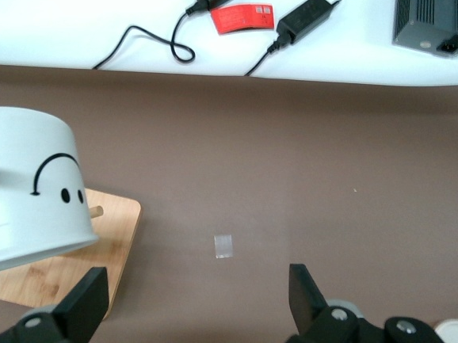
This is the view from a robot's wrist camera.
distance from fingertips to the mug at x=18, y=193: 10.6 centimetres
